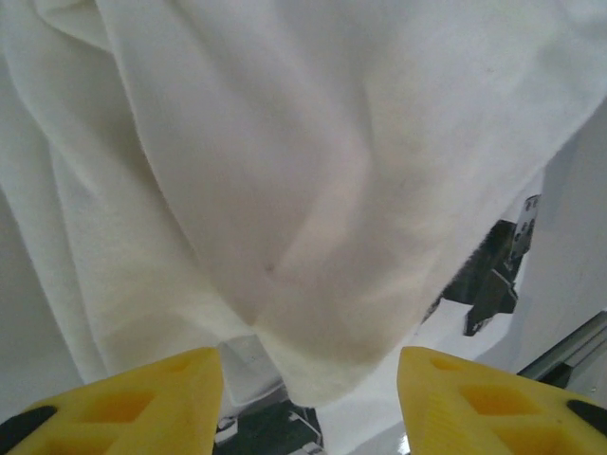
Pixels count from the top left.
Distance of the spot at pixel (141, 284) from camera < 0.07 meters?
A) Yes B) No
B
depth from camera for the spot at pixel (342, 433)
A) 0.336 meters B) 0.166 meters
B
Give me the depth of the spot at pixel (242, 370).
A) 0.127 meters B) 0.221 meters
A
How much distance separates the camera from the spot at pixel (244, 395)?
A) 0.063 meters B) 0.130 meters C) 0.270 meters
B
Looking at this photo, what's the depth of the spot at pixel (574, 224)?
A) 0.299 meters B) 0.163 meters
A
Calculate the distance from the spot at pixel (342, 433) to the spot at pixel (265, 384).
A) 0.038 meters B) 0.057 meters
B
